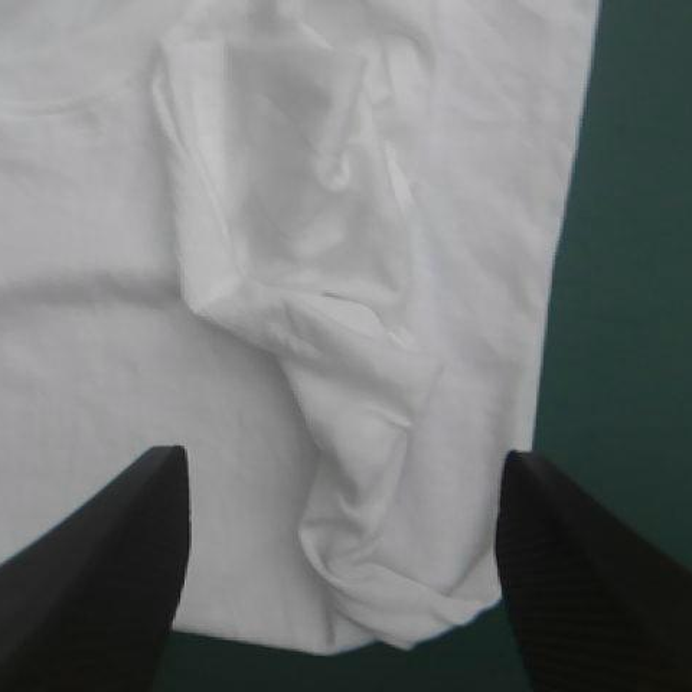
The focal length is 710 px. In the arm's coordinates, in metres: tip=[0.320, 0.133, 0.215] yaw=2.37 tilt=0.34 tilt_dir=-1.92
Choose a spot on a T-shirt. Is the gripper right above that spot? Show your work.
T-shirt: at (242, 231)
Going straight down, the gripper lands at: (385, 396)
Gap right in the picture ~ -0.052 m
Gap up in the picture ~ 0.052 m
Picture right, in the arm's axes = (cos(yaw), sin(yaw)) = (cos(2.37), sin(2.37)) = (-0.717, 0.697)
Picture up, in the arm's axes = (-sin(yaw), cos(yaw)) = (-0.697, -0.717)
Move = gap right * picture right + gap up * picture up = -0.052 * (-0.717, 0.697) + 0.052 * (-0.697, -0.717) = (0.001, -0.074) m
New position = tip + move = (0.320, 0.133) + (0.001, -0.074) = (0.321, 0.059) m
Distance to move = sqrt(0.001**2 + (-0.074)**2) = 0.074 m
Lined up (within 0.02 m)? 0.074 >= 0.02, so no
